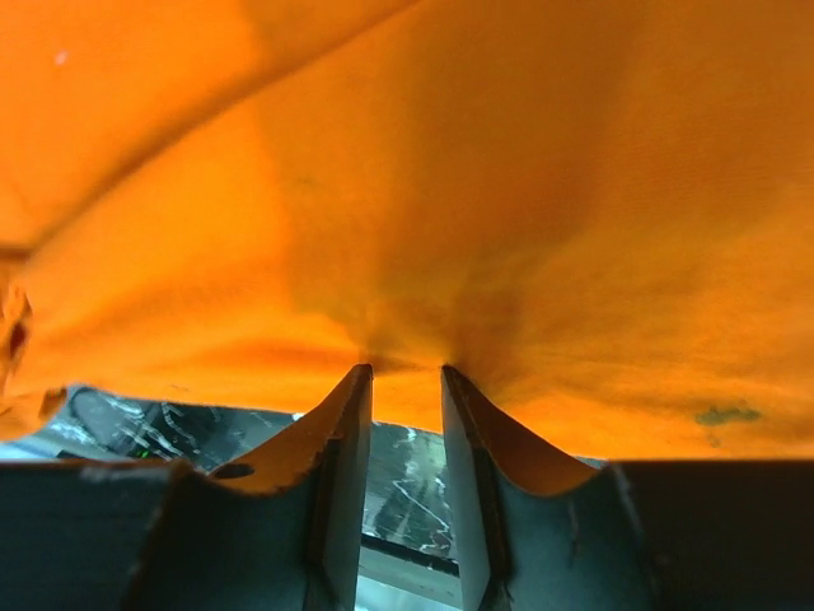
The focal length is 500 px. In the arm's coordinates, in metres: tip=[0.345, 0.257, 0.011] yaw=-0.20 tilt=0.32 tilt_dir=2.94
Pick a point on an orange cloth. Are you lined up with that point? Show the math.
Orange cloth: at (543, 196)
Where the gripper would land: (409, 366)
Error right in the image ≈ 0.027 m
Error up in the image ≈ 0.060 m
Image right, in the arm's axes = (cos(yaw), sin(yaw)) = (cos(-0.20), sin(-0.20)) = (0.980, -0.199)
Image up, in the arm's axes = (-sin(yaw), cos(yaw)) = (0.199, 0.980)
Move = error right × image right + error up × image up = 0.027 × (0.980, -0.199) + 0.060 × (0.199, 0.980) = (0.038, 0.053) m
New position = tip + move = (0.345, 0.257) + (0.038, 0.053) = (0.383, 0.310) m
Distance to move = √(0.038² + 0.053²) = 0.065 m
Lined up (within 0.02 m)? 0.065 ≥ 0.02, so no
